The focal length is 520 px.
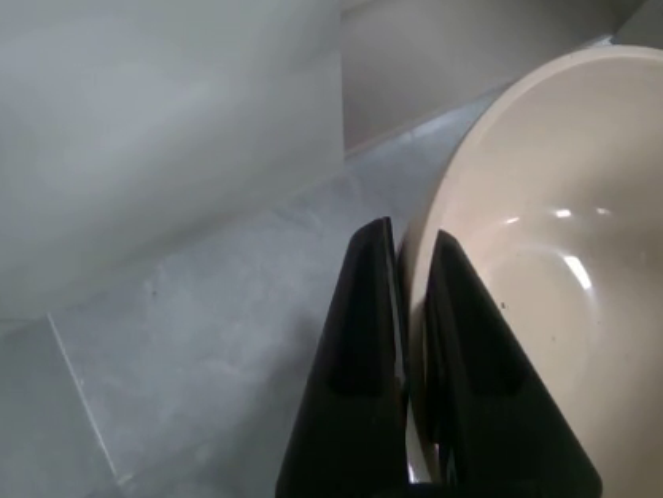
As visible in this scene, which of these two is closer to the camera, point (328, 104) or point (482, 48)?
point (328, 104)

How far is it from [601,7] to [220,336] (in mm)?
634

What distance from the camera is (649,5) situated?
0.552 meters

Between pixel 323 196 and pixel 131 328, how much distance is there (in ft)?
1.016

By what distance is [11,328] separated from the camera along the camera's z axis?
60.8 cm

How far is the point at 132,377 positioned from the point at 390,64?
0.512m

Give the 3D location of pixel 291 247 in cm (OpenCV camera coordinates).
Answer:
(-5.3, -0.2, 71.5)

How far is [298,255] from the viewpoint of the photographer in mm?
714

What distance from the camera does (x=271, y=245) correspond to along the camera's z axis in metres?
0.715

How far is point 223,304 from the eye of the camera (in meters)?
0.704

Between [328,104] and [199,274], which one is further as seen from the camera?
[199,274]

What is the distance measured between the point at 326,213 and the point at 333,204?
0.053 ft

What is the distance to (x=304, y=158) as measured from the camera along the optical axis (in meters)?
0.495

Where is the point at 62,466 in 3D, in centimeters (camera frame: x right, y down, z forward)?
(-30.7, 25.0, 60.5)

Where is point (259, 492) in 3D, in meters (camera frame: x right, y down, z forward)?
(-0.093, 0.318, 0.675)

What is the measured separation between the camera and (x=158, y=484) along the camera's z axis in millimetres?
675

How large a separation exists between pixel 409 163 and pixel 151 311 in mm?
403

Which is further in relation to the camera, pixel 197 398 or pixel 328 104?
pixel 197 398

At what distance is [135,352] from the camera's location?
695 mm

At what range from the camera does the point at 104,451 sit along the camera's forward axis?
2.231 feet

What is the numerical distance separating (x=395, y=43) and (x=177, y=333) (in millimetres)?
457
